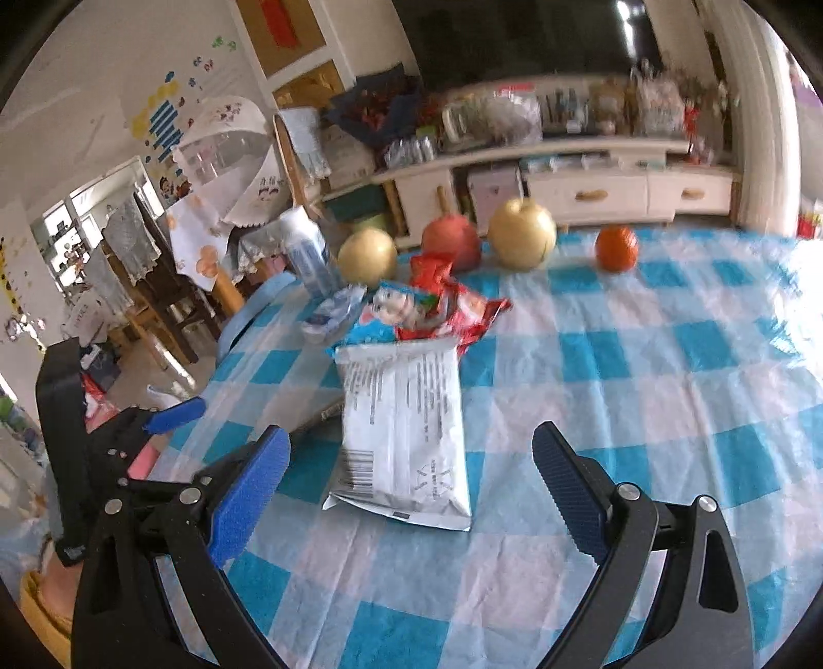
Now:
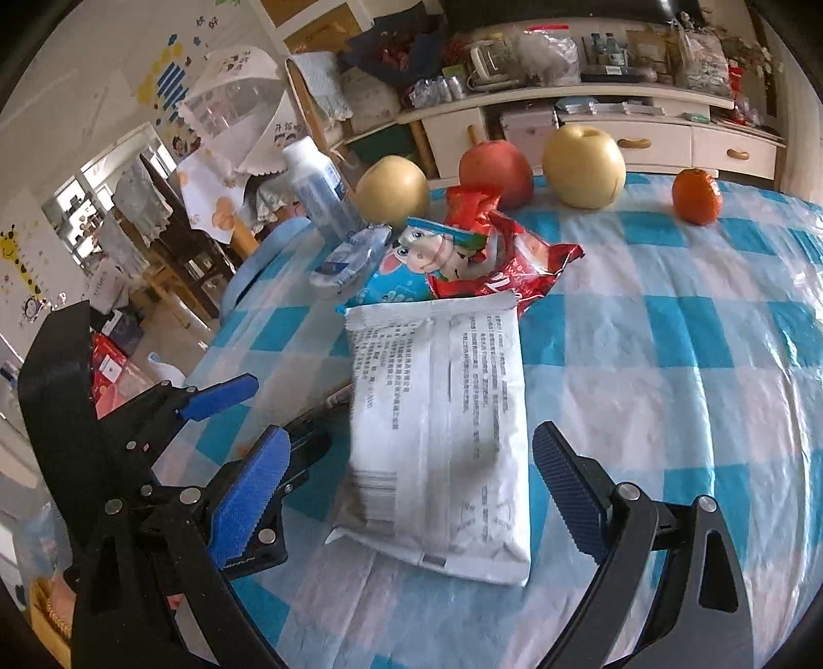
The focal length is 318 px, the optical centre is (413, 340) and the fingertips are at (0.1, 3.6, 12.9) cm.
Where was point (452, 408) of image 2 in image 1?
[410, 411]
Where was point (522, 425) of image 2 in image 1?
[458, 422]
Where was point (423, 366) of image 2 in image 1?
[390, 385]
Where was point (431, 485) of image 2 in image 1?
[397, 461]
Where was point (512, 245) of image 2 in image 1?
[456, 303]
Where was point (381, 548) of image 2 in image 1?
[363, 507]
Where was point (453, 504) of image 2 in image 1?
[412, 472]
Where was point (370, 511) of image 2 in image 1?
[356, 477]
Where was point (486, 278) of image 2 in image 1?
[437, 327]
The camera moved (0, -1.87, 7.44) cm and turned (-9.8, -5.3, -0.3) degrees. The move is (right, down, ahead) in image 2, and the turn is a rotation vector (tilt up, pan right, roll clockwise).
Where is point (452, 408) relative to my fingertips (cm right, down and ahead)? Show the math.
Match in image 1: (410, 411)
Lens distortion: small
With the camera's turn undone = (410, 411) rotated by (9.8, 5.3, 0.3) degrees = (439, 356)
Shift in y = 356 - 408 = -52 px
Pixels from centre = 356 - 340 = 16 px
Depth = (focal length · move down - pixels from centre · move ahead) / shift = (318 · (-1.87) - 16 · 7.44) / (-52) = (-594.66 - 119.04) / (-52) = -713.7 / (-52) = 13.7 cm
Right of the camera = (x - centre x) · depth / focal length = (452 - 413) · 13.7 / 318 = 1.7 cm
Down from the camera = (y - centre y) · depth / focal length = (408 - 340) · 13.7 / 318 = 2.9 cm
Offset = (right, down, depth) - fingertips = (1.7, 2.9, 13.7) - (0.1, 3.6, 12.9) = (1.6, -0.7, 0.8) cm
Would the fingertips close on that exact spot? maybe
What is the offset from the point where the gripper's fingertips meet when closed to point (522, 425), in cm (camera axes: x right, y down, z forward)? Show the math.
Match in image 1: (458, 422)
Lens distortion: small
With the camera's turn undone = (458, 422) rotated by (9.8, 5.3, 0.3) degrees = (487, 367)
Shift in y = 367 - 425 = -58 px
Pixels from centre = 367 - 340 = 27 px
Depth = (focal length · move down - pixels from centre · move ahead) / shift = (318 · (-1.87) - 27 · 7.44) / (-58) = (-594.66 - 200.88) / (-58) = -795.54 / (-58) = 13.7 cm
Right of the camera ≈ 5.0 cm
Down from the camera ≈ 3.9 cm
Offset = (right, down, depth) - fingertips = (5.0, 3.9, 13.7) - (0.1, 3.6, 12.9) = (4.9, 0.3, 0.8) cm
Would the fingertips close on that exact spot? maybe
